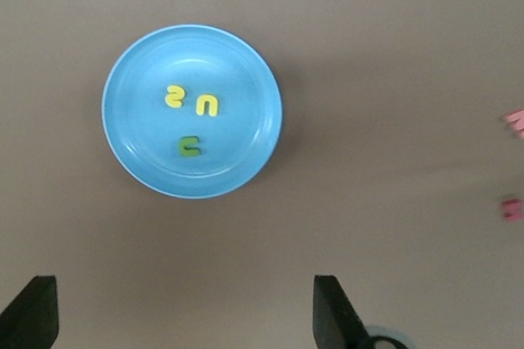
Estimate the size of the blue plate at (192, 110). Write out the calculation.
Actual size: about 19.7 cm
Opposite edges: (102, 111), (281, 111)
Size in pixels = 281 - 102 = 179 px
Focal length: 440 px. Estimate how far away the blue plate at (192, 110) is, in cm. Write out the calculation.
Distance from the camera = focal length * actual size / size in pixels = 440 * 19.7 / 179 = 48.4 cm
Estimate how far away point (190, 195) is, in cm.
50.3
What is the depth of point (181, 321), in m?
0.575
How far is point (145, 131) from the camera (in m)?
0.502
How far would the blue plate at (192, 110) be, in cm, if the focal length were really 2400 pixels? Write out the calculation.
Distance from the camera = focal length * actual size / size in pixels = 2400 * 19.7 / 179 = 264.1 cm
